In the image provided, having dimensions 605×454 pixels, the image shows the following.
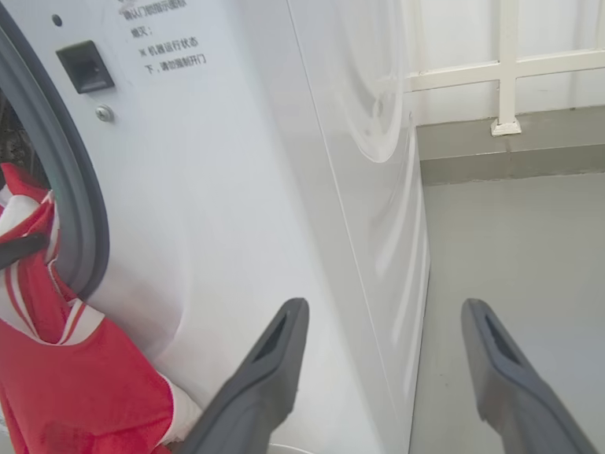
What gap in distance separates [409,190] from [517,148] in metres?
0.479

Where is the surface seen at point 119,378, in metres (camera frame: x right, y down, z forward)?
(-0.135, 0.112, 0.305)

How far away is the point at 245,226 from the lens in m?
0.204

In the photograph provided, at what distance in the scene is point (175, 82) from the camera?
0.171 metres

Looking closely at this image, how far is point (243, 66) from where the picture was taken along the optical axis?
0.518 feet

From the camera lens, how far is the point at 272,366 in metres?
0.076

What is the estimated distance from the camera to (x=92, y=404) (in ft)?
0.970

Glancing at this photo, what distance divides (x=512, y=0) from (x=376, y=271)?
28.97 inches

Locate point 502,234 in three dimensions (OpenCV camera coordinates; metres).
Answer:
(0.380, 0.014, 0.686)

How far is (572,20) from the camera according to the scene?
2.407 feet

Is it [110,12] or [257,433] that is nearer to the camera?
[257,433]

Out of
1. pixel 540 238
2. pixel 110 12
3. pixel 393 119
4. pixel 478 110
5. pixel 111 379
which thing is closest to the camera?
pixel 110 12

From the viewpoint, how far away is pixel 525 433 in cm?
5.6

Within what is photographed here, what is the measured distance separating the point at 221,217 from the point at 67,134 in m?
0.106

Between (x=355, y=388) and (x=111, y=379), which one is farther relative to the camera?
(x=111, y=379)

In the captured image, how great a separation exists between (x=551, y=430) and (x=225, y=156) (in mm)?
162

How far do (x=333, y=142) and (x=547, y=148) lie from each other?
739 mm

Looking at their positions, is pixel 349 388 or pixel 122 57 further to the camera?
pixel 349 388

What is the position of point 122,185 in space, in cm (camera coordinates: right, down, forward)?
(-10.2, -2.4, 24.3)

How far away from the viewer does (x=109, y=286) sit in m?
0.313

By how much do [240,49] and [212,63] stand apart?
0.013m

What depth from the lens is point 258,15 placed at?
0.160 m

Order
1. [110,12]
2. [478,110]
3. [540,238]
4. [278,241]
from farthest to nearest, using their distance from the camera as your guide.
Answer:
[478,110] → [540,238] → [278,241] → [110,12]
